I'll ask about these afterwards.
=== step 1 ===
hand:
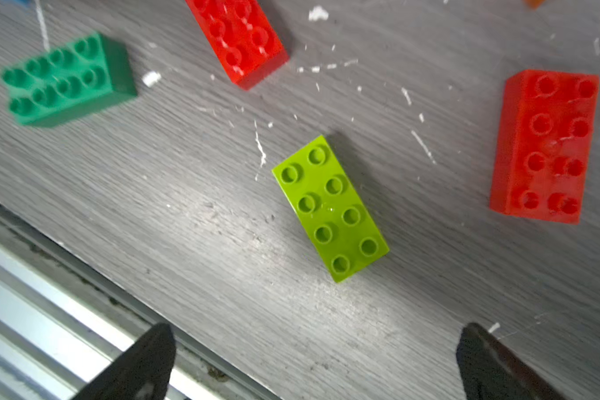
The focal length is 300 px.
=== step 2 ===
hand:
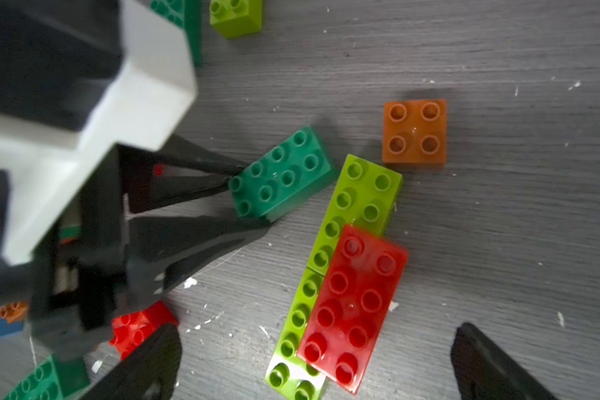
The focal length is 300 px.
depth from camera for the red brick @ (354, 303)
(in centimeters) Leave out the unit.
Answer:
13.3
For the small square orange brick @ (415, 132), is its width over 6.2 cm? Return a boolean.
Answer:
false
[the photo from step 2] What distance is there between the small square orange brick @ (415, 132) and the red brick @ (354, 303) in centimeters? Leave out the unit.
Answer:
8.5
